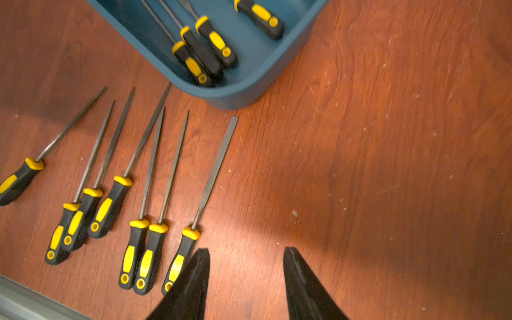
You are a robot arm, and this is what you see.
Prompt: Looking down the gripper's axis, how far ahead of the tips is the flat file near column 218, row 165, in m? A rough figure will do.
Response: 0.10 metres.

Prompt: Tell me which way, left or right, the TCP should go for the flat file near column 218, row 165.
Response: Left.

